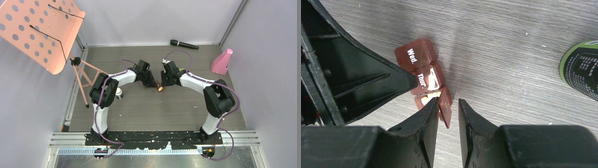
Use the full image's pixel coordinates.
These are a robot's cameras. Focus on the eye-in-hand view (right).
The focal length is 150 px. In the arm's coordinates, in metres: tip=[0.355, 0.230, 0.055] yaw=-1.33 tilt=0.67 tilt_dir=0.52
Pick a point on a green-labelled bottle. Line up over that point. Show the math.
Green-labelled bottle: pixel (581, 75)
Where the gripper would land: (454, 90)
Offset right in the image: about 0.111 m
Offset up in the image: about 0.032 m
Image right, in the arm's axes = (cos(yaw), sin(yaw)) = (cos(-1.33), sin(-1.33)) = (0.238, -0.971)
Image up, in the arm's axes = (-sin(yaw), cos(yaw)) = (0.971, 0.238)
Move = offset right * image right + offset up * image up = 0.111 * (0.238, -0.971) + 0.032 * (0.971, 0.238) = (0.057, -0.100) m
Target = tip + move = (0.355, 0.230) + (0.057, -0.100) = (0.412, 0.130) m
Length of the move = sqrt(0.057^2 + (-0.100)^2) = 0.115 m
Already lined up (within 0.02 m)? 0.115 >= 0.02, so no
